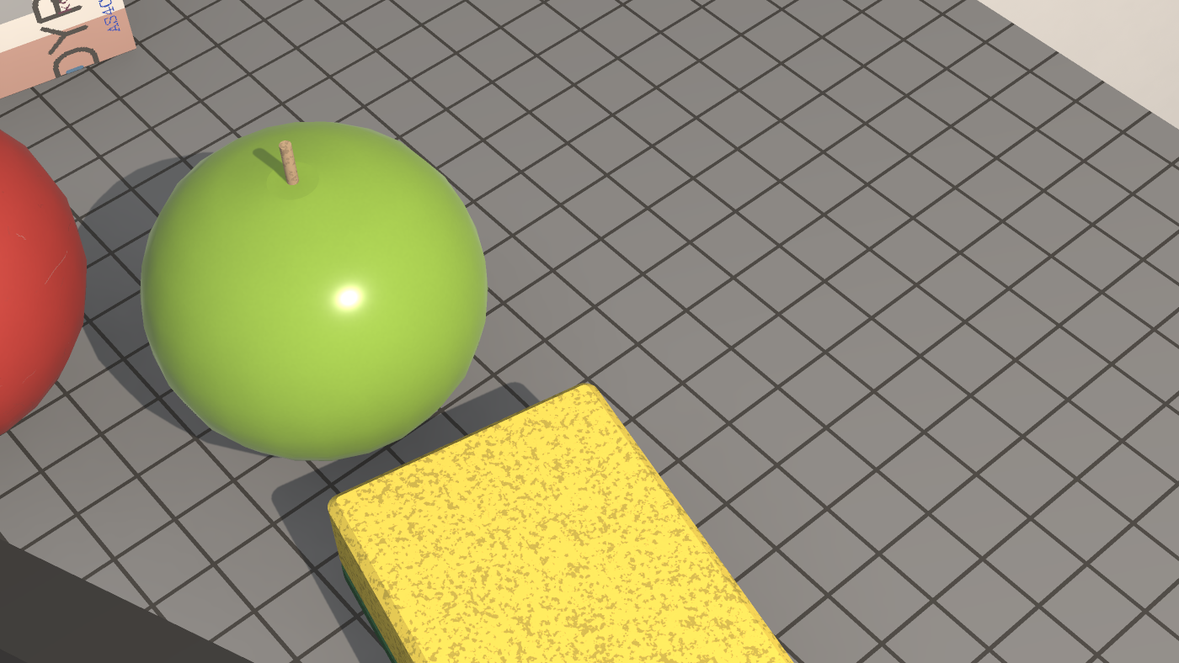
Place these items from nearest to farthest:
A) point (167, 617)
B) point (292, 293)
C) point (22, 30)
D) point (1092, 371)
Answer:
point (292, 293)
point (167, 617)
point (1092, 371)
point (22, 30)

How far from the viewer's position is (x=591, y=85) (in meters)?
0.48

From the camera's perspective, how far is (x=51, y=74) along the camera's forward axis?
19.23 inches

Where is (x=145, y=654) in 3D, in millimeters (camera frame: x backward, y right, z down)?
(-243, -59, 43)

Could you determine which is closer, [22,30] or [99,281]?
[99,281]

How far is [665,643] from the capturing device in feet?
1.13

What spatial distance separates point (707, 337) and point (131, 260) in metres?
0.14

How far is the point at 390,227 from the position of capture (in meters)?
0.37

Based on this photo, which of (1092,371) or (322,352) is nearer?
(322,352)

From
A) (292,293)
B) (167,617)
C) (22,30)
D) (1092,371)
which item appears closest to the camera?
(292,293)

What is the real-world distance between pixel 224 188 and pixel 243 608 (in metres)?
0.09

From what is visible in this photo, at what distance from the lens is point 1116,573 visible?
1.265ft

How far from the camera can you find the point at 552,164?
466mm

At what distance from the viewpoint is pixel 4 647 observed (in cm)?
24.4

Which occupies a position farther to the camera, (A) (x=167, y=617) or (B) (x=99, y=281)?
(B) (x=99, y=281)

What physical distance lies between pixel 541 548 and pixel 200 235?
0.09m

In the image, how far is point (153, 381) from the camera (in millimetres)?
425

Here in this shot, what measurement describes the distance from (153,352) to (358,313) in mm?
53

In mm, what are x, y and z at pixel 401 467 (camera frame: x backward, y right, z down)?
(-373, -38, 28)

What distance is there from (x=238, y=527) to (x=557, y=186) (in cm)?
12.2

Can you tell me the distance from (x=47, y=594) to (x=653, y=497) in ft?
0.48

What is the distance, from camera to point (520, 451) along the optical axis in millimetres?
374

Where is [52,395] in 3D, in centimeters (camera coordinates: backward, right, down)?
(-42.3, -12.4, 1.5)
